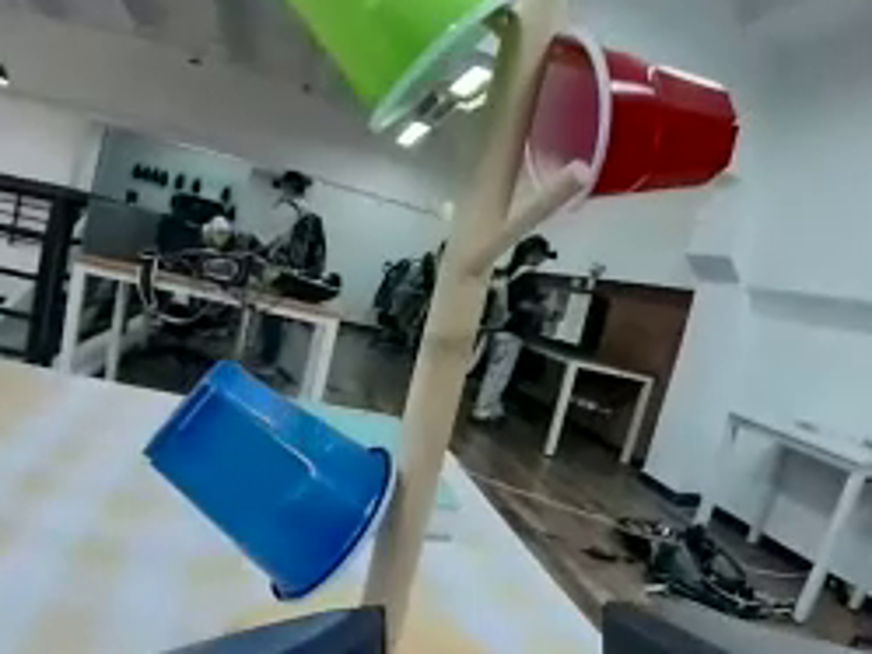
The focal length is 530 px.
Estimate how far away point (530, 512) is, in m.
2.72
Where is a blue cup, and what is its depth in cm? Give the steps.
Position in the image: (264, 477)
Edge pixels: (217, 525), (324, 419)
Apparent span = sqrt((324 - 217)**2 + (525 - 419)**2) = 151 px
Real span ~ 5.4 cm
Distance from the camera = focal length * real span / apparent span = 530 * 5.4 / 151 = 19.0 cm
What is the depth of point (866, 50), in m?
2.74
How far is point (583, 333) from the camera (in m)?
4.46
